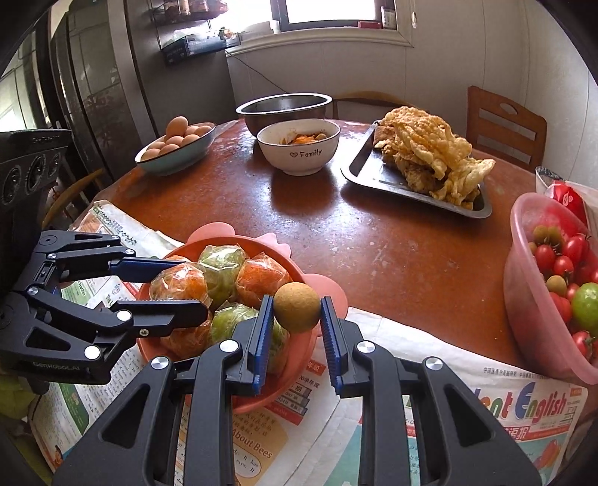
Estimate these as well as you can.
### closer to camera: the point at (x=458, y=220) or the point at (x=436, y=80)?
In the depth comparison of the point at (x=458, y=220) and the point at (x=436, y=80), the closer one is the point at (x=458, y=220).

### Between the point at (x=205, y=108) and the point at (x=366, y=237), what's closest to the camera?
Checking the point at (x=205, y=108) against the point at (x=366, y=237), the one with less depth is the point at (x=366, y=237).

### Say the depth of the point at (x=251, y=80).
From the viewpoint of this photo, the point at (x=251, y=80) is 93.8 cm away.

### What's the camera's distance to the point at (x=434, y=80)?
The distance from the camera to the point at (x=434, y=80) comes out to 67.6 cm.

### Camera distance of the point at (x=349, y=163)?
The point at (x=349, y=163) is at a depth of 28.3 cm.

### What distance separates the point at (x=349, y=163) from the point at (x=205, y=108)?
From the point at (x=349, y=163) to the point at (x=205, y=108) it is 92.4 cm.

